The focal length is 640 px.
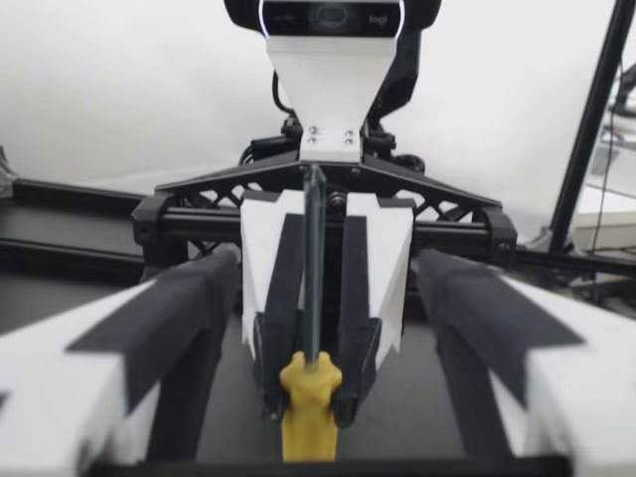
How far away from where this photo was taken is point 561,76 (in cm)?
77.3

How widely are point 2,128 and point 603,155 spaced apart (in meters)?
1.10

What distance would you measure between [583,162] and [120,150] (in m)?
0.60

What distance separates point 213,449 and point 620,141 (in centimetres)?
134.3

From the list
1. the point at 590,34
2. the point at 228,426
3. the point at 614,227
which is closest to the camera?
the point at 228,426

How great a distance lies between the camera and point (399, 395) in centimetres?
52.3

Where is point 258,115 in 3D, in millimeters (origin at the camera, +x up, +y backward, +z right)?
(165, -874, -108)

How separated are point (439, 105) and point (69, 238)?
0.48 metres

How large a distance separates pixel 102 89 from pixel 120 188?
0.13m

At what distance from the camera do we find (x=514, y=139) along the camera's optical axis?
0.82 meters

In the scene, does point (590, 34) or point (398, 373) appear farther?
point (590, 34)

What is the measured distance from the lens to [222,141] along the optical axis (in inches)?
34.56

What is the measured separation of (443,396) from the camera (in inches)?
20.81

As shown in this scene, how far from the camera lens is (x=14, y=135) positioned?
31.45 inches

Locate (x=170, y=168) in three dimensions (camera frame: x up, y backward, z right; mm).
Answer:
(93, -875, -231)

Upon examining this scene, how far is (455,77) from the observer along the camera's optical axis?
2.668ft

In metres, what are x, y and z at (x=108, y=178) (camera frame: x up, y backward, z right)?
(0.077, -0.858, -0.310)

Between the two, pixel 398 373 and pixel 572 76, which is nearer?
pixel 398 373

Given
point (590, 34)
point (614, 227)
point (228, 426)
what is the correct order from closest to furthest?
point (228, 426)
point (590, 34)
point (614, 227)

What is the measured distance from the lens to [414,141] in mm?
864

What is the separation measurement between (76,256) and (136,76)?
0.28 metres

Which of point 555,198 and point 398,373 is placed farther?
point 555,198

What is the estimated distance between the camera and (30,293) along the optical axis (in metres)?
0.58
